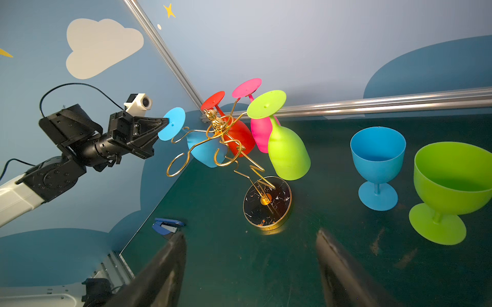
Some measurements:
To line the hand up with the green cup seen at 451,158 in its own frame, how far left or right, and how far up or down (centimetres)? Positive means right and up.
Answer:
(32.5, -5.9)
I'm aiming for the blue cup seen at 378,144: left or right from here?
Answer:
right
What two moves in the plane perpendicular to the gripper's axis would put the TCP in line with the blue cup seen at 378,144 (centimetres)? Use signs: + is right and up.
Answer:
(27.2, -7.9)
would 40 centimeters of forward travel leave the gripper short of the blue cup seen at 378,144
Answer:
No.
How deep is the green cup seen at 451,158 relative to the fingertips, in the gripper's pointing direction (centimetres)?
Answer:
16.6
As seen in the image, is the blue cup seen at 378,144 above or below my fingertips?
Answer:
Above.
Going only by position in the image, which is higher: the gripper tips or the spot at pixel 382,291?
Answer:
The gripper tips.
